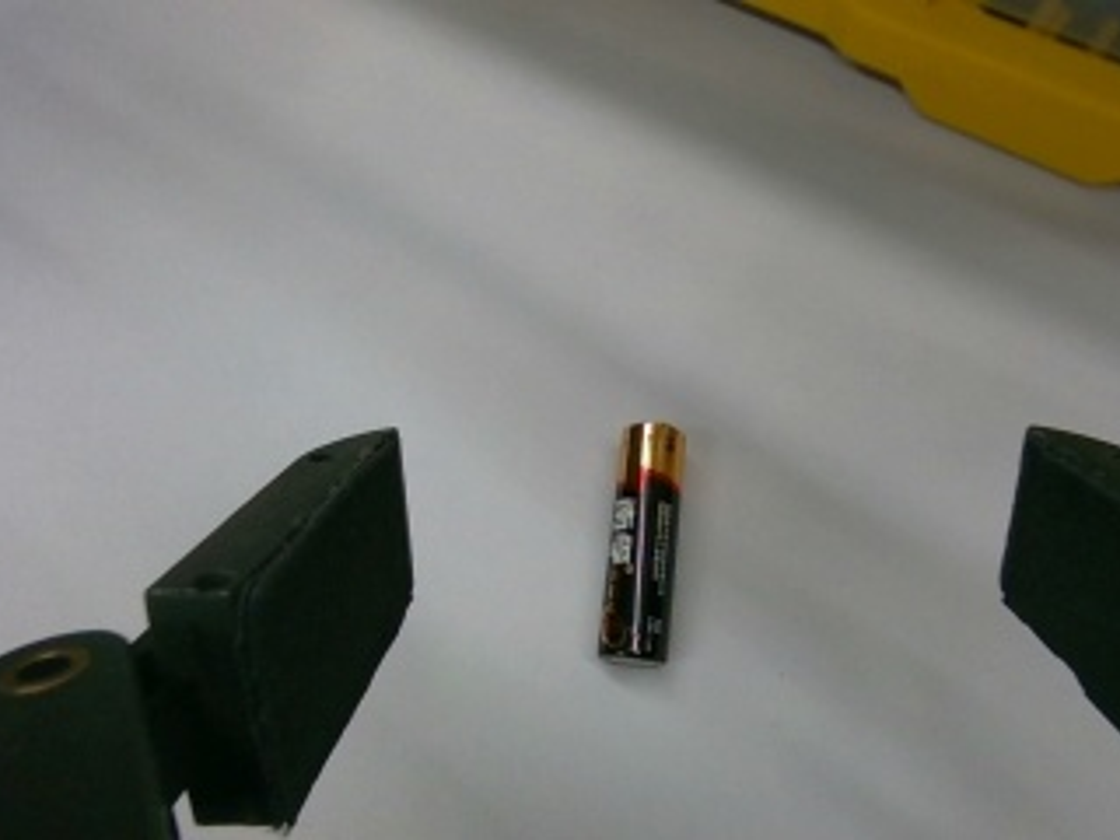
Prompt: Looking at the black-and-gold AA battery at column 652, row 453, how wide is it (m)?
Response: Just about 0.013 m.

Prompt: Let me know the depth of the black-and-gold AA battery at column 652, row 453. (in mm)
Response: The black-and-gold AA battery at column 652, row 453 sits about 160 mm away.

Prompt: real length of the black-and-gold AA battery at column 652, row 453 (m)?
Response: About 0.049 m, I think.

